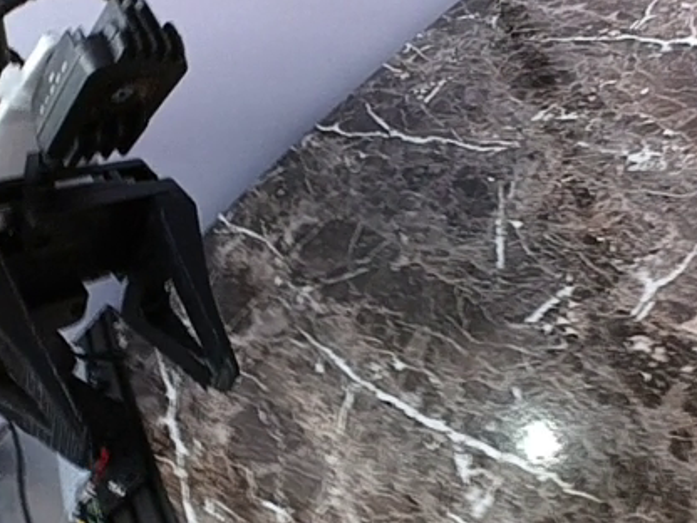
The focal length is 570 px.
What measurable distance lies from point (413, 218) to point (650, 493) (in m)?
0.302

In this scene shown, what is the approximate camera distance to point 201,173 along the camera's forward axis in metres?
0.691

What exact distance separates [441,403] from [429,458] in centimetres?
3.9

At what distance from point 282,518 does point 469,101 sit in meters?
0.421

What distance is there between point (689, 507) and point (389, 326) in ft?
0.822

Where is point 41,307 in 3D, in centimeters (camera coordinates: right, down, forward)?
(-12.4, 1.7, 20.8)

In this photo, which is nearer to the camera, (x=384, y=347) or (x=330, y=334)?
(x=384, y=347)

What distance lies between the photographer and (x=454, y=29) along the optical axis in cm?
66.8

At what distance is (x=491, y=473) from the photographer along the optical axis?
315 millimetres

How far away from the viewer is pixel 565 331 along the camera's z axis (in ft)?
1.142

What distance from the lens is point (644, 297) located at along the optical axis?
32.9 cm

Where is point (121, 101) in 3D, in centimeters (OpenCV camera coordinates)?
(-6.9, -4.9, 16.1)

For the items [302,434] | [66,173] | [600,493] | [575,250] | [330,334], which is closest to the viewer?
[66,173]

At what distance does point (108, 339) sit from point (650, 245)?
596 mm

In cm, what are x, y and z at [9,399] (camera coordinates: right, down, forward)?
(-11.7, 4.6, 17.0)

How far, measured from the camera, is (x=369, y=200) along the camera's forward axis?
1.778 ft

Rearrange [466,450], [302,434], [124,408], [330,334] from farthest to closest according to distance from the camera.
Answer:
[124,408]
[330,334]
[302,434]
[466,450]

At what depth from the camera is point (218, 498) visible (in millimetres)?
413

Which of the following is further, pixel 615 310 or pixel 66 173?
pixel 615 310

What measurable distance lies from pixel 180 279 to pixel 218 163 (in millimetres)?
511

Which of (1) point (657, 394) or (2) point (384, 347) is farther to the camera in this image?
(2) point (384, 347)

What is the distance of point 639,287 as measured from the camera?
335 mm

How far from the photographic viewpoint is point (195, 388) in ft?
1.675
